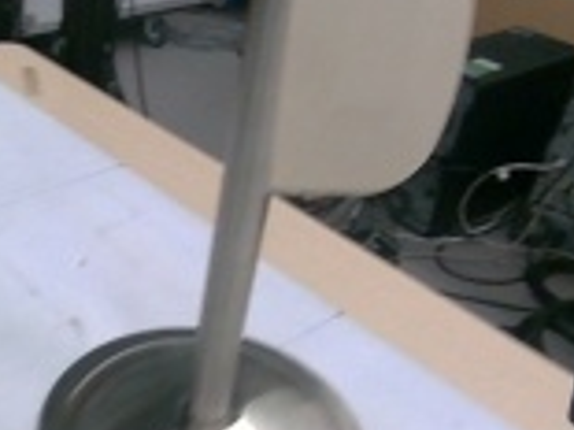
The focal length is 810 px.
> How much distance separates the camera from the spot at (x=501, y=105)?
1.68 m
> I need the depth offset of the spot at (x=175, y=20) relative to the spot at (x=486, y=428), please.
2.51 m
> the camera and the spot at (x=216, y=20) more than 6 m apart? (yes/no)
no
> Ranking the spot at (x=335, y=294) and the spot at (x=57, y=339) by distance from the camera, which comes out farther?
the spot at (x=335, y=294)
> Tell me how far into the scene the spot at (x=416, y=261) sits, measured from the camera.
1.71 m
> How long would a straight line from the spot at (x=416, y=261) to the spot at (x=335, y=294) be?
1.25 m
